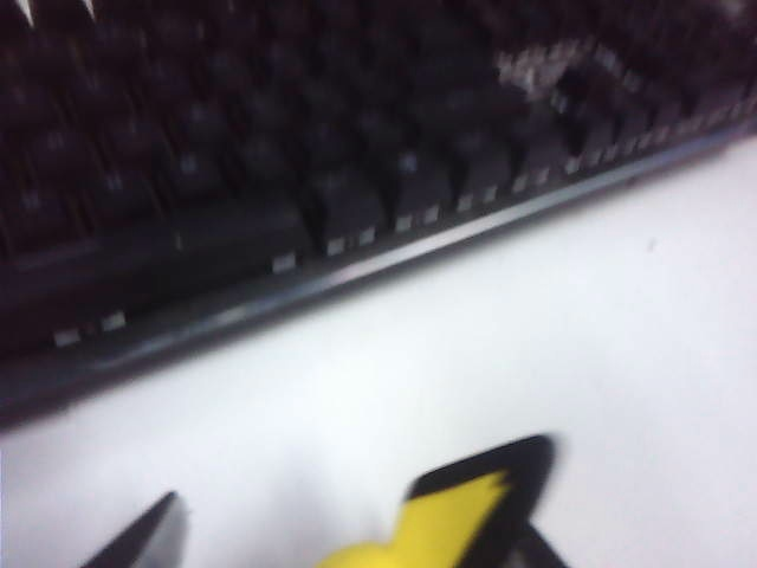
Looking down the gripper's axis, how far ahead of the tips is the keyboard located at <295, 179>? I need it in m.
0.076
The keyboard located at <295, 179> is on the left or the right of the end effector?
left
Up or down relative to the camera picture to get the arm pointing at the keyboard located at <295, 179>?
up
